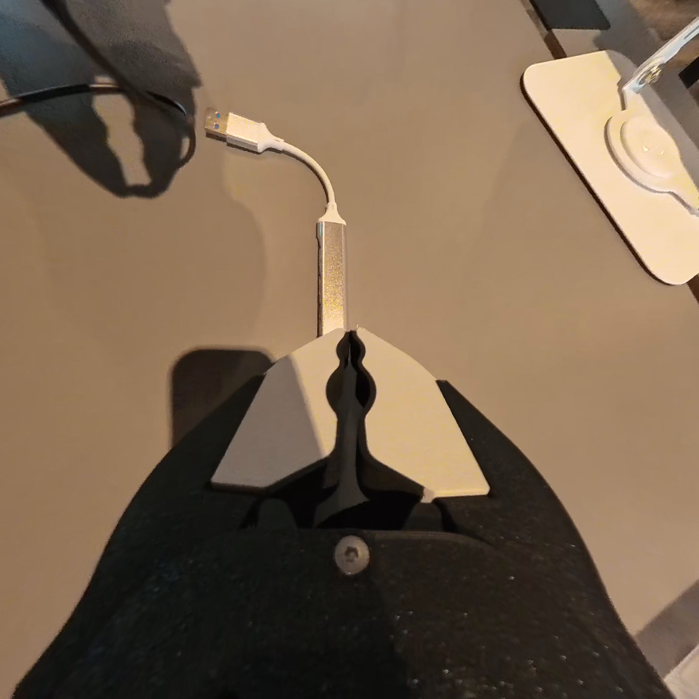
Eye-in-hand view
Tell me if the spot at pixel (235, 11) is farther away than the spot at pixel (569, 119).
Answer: no
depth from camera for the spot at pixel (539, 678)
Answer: The depth is 4 centimetres.
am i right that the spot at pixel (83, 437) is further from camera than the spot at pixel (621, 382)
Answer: no
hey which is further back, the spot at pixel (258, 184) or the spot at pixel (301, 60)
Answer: Probably the spot at pixel (301, 60).
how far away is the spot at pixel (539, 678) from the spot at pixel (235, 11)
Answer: 34 centimetres or so.
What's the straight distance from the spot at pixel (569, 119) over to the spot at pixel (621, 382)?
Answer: About 23 centimetres apart.
